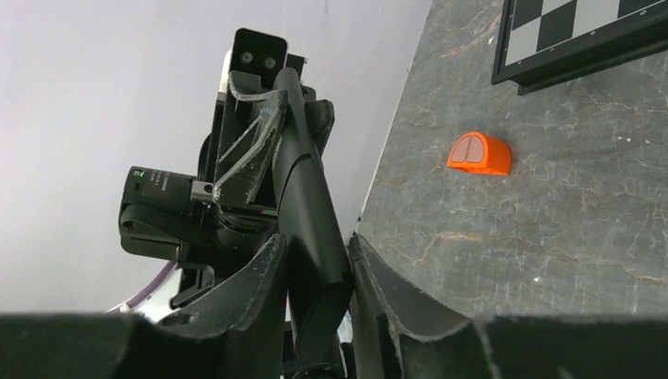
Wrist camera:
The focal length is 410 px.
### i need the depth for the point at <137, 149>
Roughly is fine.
About 64 centimetres.

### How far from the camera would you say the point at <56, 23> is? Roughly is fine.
About 57 centimetres.

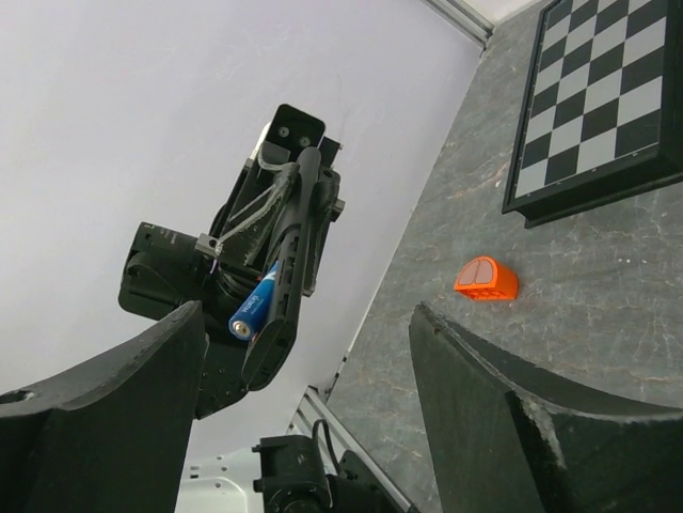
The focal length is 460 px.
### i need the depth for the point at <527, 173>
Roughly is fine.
About 50 centimetres.

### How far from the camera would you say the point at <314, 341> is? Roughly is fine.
About 81 centimetres.

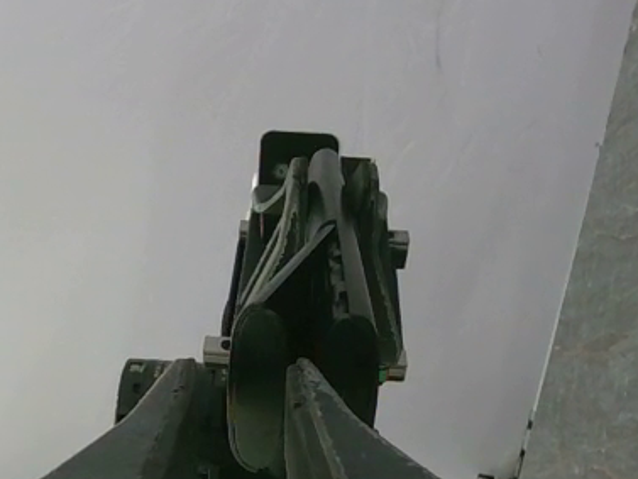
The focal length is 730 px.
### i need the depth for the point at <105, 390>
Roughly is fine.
About 72 centimetres.

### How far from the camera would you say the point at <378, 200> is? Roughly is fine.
About 24 centimetres.

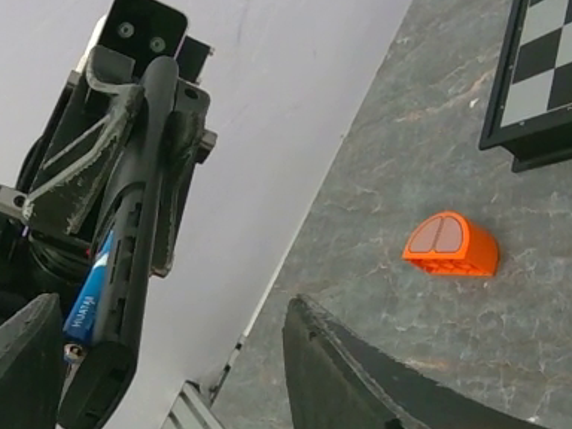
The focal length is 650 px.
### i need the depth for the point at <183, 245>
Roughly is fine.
About 77 centimetres.

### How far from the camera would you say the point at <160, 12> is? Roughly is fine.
About 33 centimetres.

